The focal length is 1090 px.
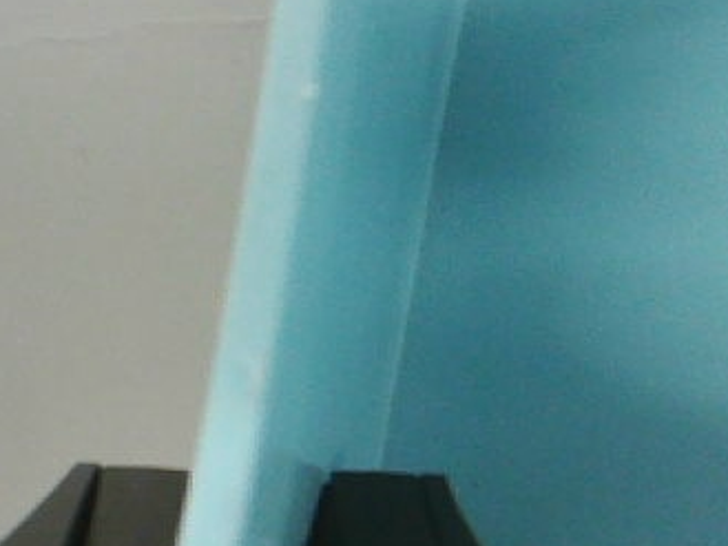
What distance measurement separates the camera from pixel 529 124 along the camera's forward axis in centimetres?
17.7

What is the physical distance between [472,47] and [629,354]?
0.05 metres

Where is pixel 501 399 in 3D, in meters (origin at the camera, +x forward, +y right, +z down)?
(0.174, 0.021, 0.020)

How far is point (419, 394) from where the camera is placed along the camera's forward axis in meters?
0.18

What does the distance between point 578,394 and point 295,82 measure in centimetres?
9.0

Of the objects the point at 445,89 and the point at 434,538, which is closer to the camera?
the point at 434,538

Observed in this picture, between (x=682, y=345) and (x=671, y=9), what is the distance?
5.0 centimetres

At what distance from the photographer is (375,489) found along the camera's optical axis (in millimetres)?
107

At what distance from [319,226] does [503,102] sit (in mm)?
75

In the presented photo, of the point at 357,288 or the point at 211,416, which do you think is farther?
the point at 357,288

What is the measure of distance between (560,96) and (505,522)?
0.221 ft

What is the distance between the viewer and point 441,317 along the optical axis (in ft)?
0.58

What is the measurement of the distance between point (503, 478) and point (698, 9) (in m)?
0.08

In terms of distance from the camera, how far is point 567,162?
17.6cm

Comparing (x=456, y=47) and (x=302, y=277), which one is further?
(x=456, y=47)

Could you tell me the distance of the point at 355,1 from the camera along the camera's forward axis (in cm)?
11.3

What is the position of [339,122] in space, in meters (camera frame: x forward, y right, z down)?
(0.113, -0.003, -0.015)

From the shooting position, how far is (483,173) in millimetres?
177

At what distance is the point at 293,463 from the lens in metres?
0.10

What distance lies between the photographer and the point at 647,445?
17.1cm

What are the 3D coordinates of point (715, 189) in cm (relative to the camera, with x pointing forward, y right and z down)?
(16.5, 5.0, -1.2)
